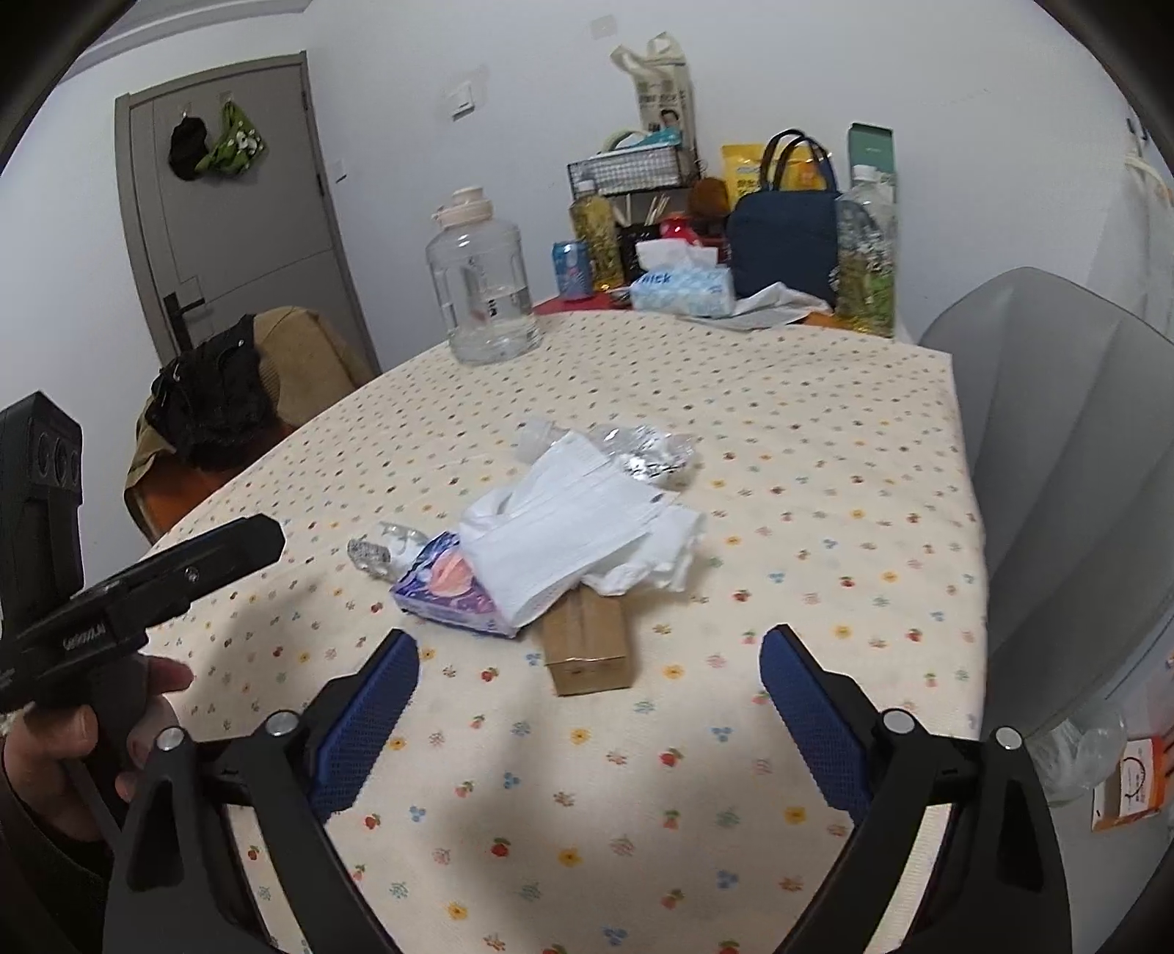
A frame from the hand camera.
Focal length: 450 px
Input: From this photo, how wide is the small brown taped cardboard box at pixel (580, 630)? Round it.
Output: Best guess: 3cm.
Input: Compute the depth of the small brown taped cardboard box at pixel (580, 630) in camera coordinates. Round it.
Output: Close to 17cm.
